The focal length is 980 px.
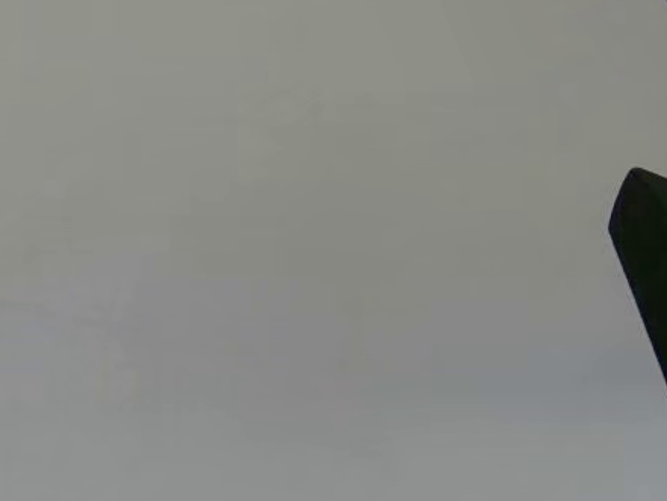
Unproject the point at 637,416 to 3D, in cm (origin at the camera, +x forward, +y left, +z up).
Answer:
(40.6, -11.3, -6.4)

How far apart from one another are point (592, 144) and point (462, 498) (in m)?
0.240

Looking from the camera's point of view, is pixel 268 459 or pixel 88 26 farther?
pixel 88 26

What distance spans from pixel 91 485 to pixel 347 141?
9.40 inches

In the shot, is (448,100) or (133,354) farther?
(448,100)

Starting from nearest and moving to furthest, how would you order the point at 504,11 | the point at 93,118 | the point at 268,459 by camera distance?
the point at 268,459 < the point at 93,118 < the point at 504,11

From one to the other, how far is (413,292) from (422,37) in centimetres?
21.6

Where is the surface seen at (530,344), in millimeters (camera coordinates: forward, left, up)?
(425, -77, -39)

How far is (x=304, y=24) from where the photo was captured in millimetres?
588

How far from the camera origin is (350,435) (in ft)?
1.231

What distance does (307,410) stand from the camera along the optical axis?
1.246 feet

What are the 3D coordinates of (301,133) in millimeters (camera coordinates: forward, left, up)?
(509, 19, 60)

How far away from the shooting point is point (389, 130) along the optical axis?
0.522m

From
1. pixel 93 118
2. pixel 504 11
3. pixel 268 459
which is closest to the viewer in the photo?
pixel 268 459

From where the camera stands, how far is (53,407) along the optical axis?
36.0 cm

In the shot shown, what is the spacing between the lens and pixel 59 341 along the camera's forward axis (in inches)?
15.09

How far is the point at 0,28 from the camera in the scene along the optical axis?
0.544 metres

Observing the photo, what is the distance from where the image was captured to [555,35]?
61.7 cm

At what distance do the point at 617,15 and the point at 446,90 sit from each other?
15.0cm

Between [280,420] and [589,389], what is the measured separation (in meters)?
0.125

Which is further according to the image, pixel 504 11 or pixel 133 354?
pixel 504 11

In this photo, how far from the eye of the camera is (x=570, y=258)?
1.537 ft

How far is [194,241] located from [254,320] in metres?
0.053
